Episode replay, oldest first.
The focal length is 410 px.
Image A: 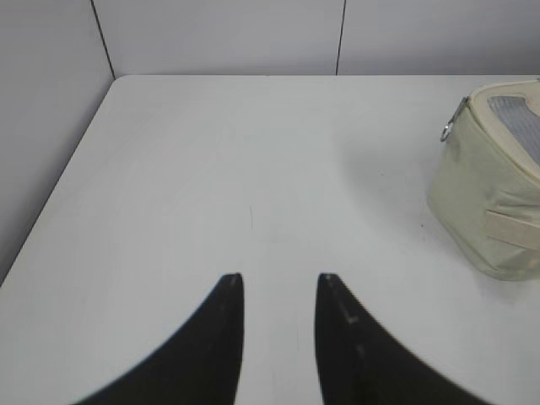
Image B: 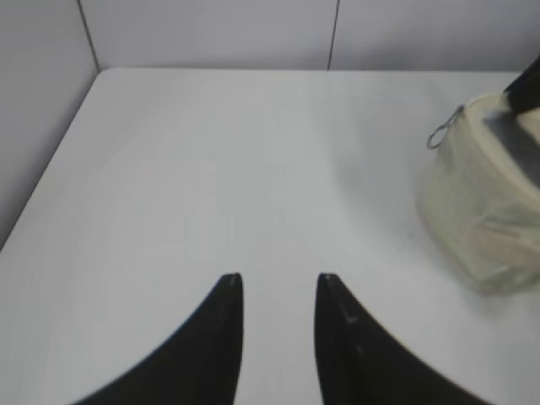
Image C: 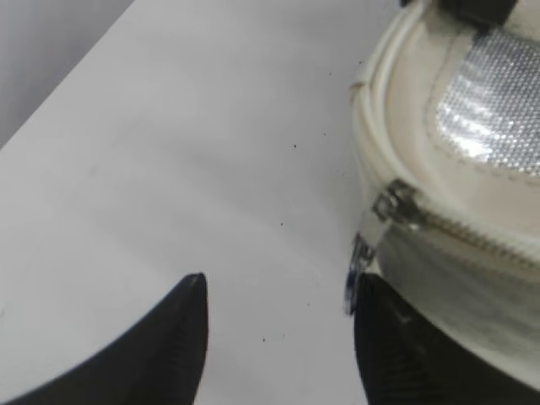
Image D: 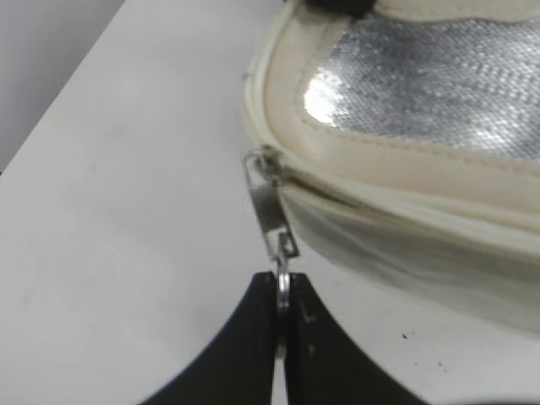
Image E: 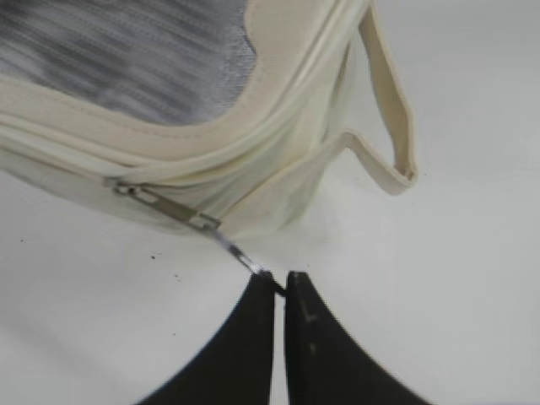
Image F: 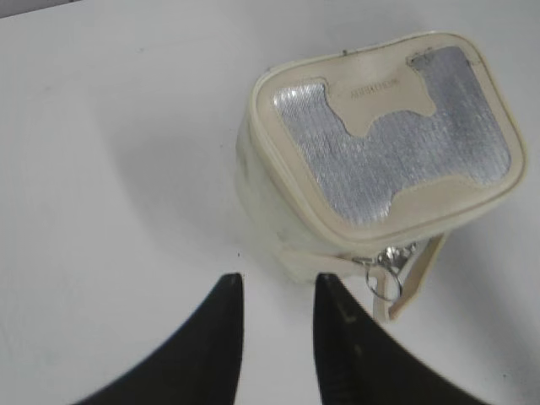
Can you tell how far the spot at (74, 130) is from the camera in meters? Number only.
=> 0.370
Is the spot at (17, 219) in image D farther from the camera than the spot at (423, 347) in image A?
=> no
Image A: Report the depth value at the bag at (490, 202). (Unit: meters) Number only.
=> 0.358
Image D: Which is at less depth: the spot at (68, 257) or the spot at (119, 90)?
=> spot at (68, 257)
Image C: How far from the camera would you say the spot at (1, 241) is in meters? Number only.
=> 0.266
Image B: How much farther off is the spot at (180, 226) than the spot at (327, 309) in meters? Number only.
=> 0.353
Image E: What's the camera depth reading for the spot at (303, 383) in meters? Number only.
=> 0.070
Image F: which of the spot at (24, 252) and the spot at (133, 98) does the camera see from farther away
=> spot at (133, 98)
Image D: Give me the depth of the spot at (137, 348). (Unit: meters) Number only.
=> 0.243
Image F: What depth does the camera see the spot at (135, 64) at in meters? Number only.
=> 0.398
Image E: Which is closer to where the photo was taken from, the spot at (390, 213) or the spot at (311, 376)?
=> spot at (311, 376)
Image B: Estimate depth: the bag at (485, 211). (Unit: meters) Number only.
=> 0.338
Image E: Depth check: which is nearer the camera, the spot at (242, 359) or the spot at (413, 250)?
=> spot at (242, 359)
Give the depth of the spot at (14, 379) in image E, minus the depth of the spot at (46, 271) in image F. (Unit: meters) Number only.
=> -0.100
